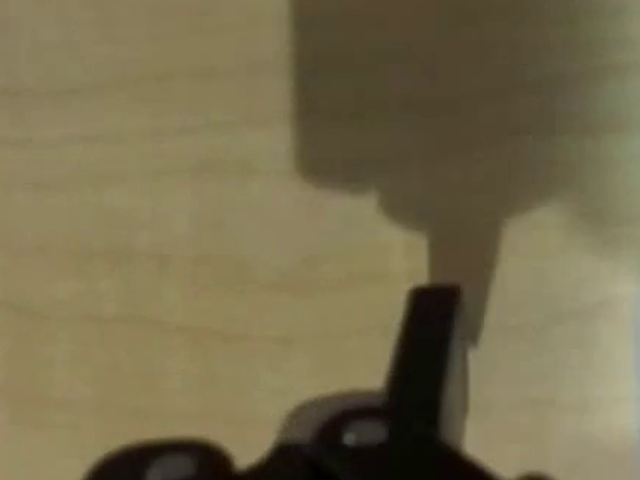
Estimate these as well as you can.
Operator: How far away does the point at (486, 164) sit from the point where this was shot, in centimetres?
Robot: 16.4
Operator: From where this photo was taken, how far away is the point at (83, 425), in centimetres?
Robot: 19.5
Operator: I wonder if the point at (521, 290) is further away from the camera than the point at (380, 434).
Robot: yep
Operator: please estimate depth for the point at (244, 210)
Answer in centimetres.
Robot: 17.9
